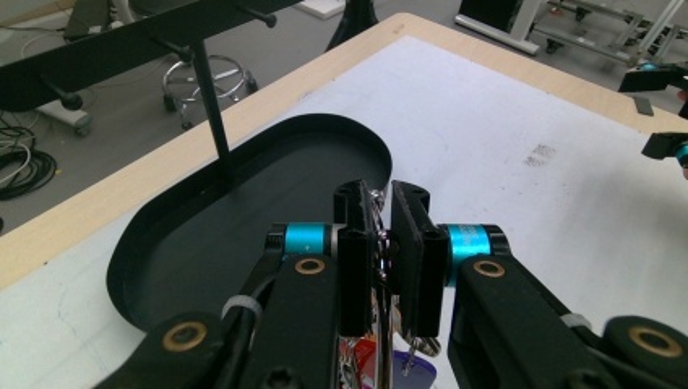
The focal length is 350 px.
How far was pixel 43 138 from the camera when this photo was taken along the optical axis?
1.303m

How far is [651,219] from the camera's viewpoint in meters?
0.377

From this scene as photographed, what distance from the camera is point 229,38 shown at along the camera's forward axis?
180.4 centimetres

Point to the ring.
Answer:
(378, 243)

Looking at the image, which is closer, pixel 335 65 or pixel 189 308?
pixel 189 308

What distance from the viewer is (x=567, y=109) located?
0.495 meters

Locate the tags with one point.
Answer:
(365, 357)

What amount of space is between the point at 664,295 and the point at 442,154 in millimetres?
249

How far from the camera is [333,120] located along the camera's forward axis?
16.60 inches

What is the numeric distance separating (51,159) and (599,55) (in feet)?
8.153

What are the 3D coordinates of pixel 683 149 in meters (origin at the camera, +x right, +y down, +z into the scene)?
(0.275, -0.036, 0.283)

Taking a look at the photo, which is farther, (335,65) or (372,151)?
(335,65)

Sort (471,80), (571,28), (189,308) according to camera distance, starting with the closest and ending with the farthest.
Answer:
(189,308) → (471,80) → (571,28)

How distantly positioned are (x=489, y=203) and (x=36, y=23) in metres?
2.452

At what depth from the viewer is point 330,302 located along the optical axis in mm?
61

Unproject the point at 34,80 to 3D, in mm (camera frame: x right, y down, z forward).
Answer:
(-167, -62, 189)

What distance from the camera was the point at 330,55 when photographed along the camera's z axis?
59.1cm

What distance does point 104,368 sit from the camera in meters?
0.266

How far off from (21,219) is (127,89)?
26.79 inches
